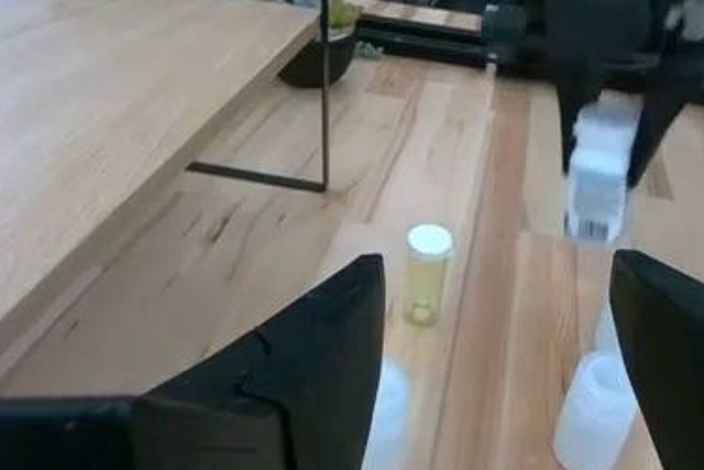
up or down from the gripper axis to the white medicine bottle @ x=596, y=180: Down.
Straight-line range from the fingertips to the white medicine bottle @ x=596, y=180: 10.8 in.
